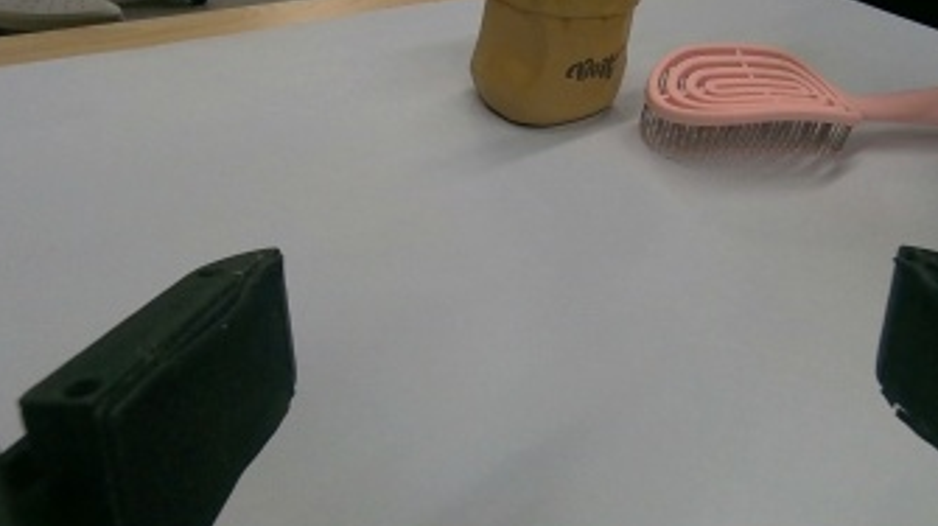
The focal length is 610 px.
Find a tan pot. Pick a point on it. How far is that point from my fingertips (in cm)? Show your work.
Where the fingertips would meet: at (573, 272), depth: about 11.4 cm
Tan pot: at (553, 43), depth: about 29.5 cm
Ahead = object depth - fingertip depth = 29.5 - 11.4 = 18.1 cm
Right of the fingertips: about 0.5 cm
Down from the fingertips: about -9.9 cm
Distance = sqrt(ahead^2 + right^2 + down^2) = sqrt(18.1^2 + 0.5^2 + (-9.9)^2) = 20.6 cm
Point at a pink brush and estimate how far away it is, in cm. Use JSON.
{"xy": [737, 99], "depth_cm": 30.8}
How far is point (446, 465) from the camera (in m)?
0.171
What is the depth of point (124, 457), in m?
0.055
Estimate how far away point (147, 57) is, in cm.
34.3
